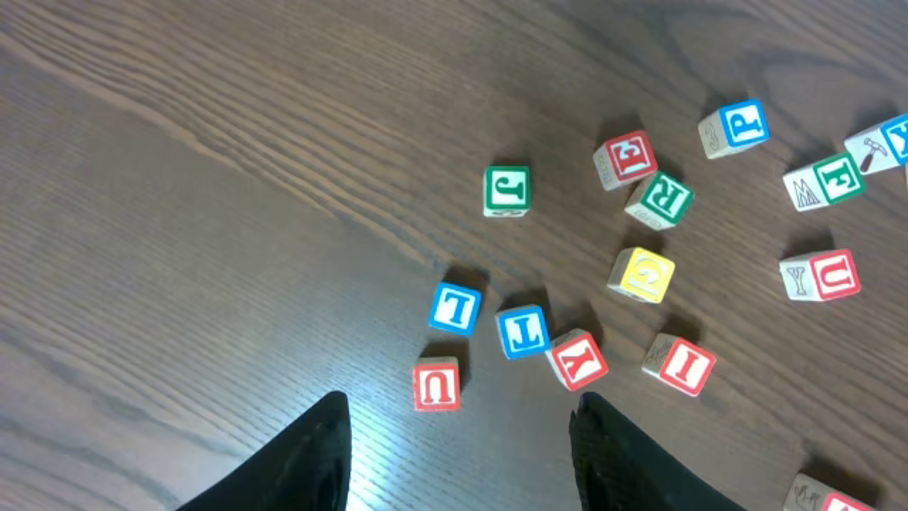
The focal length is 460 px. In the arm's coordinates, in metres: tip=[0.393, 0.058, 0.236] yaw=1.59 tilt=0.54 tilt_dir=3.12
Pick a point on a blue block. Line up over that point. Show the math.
Blue block: at (458, 300)
Spot straight below the gripper: (447, 331)
Gap right in the picture ≈ 0.007 m
Gap up in the picture ≈ 0.024 m
Picture right, in the arm's axes = (cos(yaw), sin(yaw)) = (cos(1.59), sin(1.59)) = (-0.019, 1.000)
Picture up, in the arm's axes = (-sin(yaw), cos(yaw)) = (-1.000, -0.019)
Move = gap right × picture right + gap up × picture up = 0.007 × (-0.019, 1.000) + 0.024 × (-1.000, -0.019) = (-0.024, 0.007) m
Target = tip + move = (0.393, 0.058) + (-0.024, 0.007) = (0.369, 0.065) m
Distance to move = √((-0.024)² + 0.007²) = 0.025 m
Lined up before moving (within 0.02 m)? 0.025 ≥ 0.02, so no
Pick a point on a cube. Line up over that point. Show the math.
Cube: at (641, 271)
Spot straight below the gripper: (447, 331)
Gap right in the picture ≈ 0.131 m
Gap up in the picture ≈ 0.043 m
Picture right, in the arm's axes = (cos(yaw), sin(yaw)) = (cos(1.59), sin(1.59)) = (-0.019, 1.000)
Picture up, in the arm's axes = (-sin(yaw), cos(yaw)) = (-1.000, -0.019)
Move = gap right × picture right + gap up × picture up = 0.131 × (-0.019, 1.000) + 0.043 × (-1.000, -0.019) = (-0.045, 0.130) m
Target = tip + move = (0.393, 0.058) + (-0.045, 0.130) = (0.348, 0.188) m
Distance to move = √((-0.045)² + 0.130²) = 0.138 m
Lined up before moving (within 0.02 m)? 0.138 ≥ 0.02, so no
